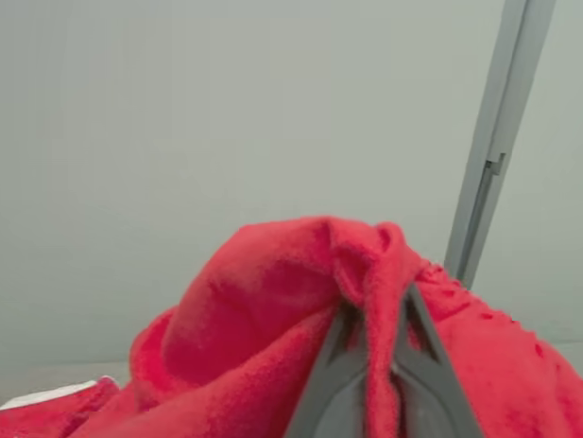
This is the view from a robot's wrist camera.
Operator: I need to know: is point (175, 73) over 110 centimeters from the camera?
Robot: no
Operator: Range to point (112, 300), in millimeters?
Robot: 708
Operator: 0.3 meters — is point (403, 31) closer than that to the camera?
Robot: no
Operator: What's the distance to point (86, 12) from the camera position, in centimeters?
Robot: 56
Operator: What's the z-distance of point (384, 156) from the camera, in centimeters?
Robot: 64
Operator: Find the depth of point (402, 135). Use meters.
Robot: 0.63
